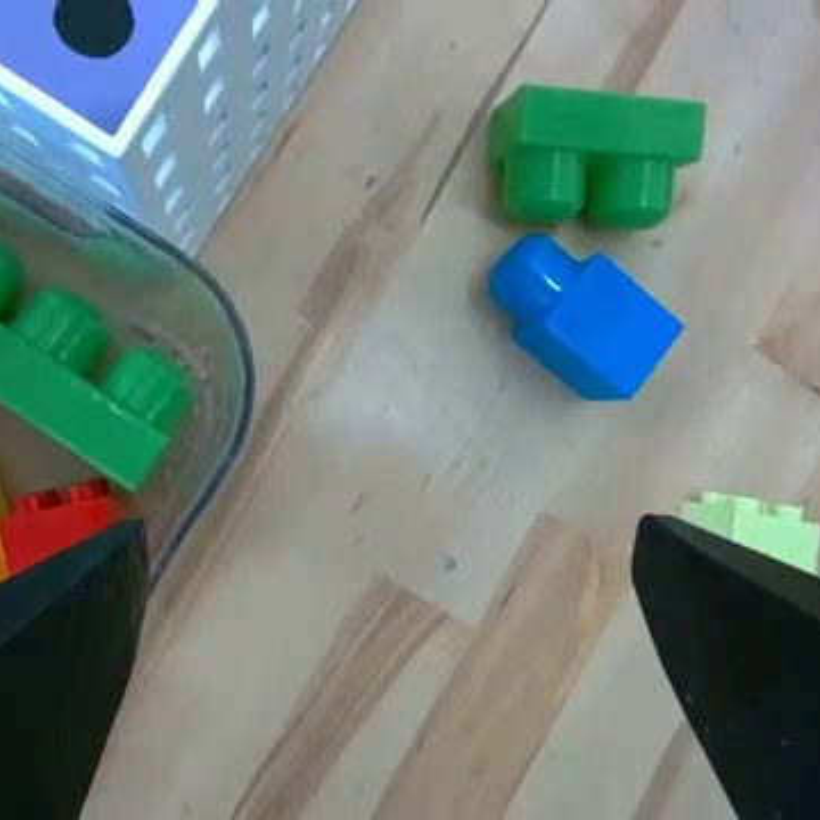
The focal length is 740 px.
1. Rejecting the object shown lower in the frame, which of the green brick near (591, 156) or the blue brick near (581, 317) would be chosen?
the green brick
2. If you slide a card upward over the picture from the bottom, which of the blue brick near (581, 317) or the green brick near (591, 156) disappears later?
the green brick
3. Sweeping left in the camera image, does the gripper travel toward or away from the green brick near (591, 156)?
away from
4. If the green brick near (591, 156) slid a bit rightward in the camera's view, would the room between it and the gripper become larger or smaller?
larger
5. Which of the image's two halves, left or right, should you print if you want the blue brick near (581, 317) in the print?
right
